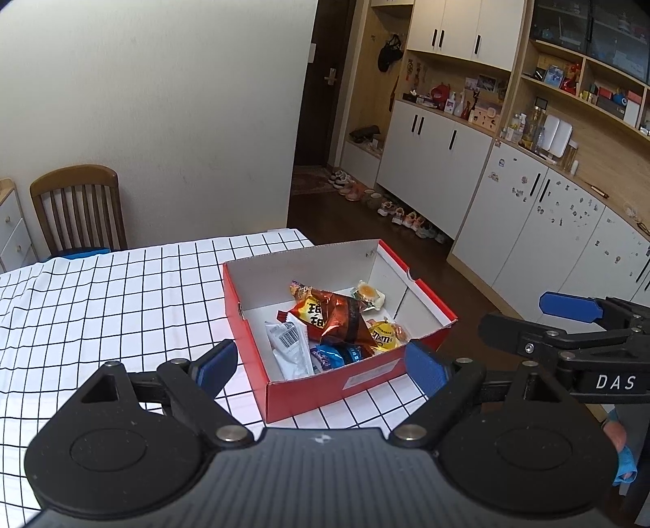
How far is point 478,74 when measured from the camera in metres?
1.745

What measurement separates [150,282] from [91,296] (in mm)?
126

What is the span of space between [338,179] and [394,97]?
97.1 centimetres

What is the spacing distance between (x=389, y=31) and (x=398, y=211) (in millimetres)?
1896

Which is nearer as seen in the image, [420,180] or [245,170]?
[245,170]

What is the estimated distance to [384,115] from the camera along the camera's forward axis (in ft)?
9.021

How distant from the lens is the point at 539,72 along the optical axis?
1226mm

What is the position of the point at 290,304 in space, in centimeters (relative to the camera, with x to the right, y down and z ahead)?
(-5.4, 5.7, 51.9)

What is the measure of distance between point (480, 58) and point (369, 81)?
4.624ft

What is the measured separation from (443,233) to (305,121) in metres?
1.726

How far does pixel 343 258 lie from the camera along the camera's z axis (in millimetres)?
523

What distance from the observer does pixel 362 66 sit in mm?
2464

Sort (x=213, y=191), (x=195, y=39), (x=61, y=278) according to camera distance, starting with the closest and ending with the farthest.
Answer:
(x=61, y=278)
(x=195, y=39)
(x=213, y=191)

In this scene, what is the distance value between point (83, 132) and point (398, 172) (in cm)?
221.2

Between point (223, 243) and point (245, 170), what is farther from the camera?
point (245, 170)

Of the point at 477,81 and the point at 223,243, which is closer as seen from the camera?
the point at 223,243

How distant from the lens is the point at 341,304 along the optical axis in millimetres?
391

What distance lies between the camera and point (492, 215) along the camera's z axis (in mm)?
1677

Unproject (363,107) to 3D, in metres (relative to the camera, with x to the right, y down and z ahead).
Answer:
(0.419, -1.664, 2.751)

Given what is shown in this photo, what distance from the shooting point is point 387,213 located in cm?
248.4

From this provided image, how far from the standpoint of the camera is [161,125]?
3.117ft

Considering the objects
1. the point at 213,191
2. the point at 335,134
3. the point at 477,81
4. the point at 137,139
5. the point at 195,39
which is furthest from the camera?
the point at 335,134

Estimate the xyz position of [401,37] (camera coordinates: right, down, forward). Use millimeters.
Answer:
(770, -2269, 2243)
